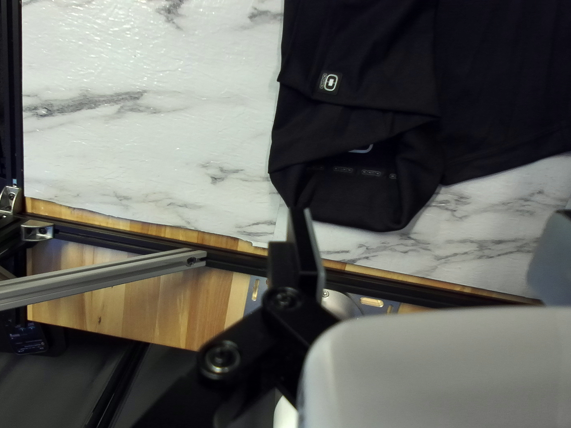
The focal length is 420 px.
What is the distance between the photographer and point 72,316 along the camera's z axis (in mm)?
541

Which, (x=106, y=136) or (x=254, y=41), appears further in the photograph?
(x=106, y=136)

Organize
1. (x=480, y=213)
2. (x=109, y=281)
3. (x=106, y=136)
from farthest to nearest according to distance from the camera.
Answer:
(x=480, y=213) > (x=106, y=136) > (x=109, y=281)

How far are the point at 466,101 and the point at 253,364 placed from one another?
1.413ft

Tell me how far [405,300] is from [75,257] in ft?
1.358

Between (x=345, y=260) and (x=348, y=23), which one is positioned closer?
(x=348, y=23)

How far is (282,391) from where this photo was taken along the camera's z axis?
0.110 meters

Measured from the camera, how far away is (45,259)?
20.23 inches

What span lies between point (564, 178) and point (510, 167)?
5.9cm

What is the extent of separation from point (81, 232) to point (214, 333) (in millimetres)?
213

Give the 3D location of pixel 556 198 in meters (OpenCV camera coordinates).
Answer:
(0.295, -0.017, 0.485)

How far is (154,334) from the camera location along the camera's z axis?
549mm

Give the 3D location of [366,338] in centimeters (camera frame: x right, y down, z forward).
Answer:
(1.4, 2.2, 7.7)

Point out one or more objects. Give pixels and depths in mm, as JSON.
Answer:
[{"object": "shirt", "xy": [371, 174], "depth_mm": 473}, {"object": "metal strut", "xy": [54, 281], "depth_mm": 368}]

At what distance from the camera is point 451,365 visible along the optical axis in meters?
0.072

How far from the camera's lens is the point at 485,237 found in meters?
0.500

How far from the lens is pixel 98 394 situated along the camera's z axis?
0.847 meters

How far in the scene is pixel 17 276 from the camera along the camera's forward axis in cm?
52.1
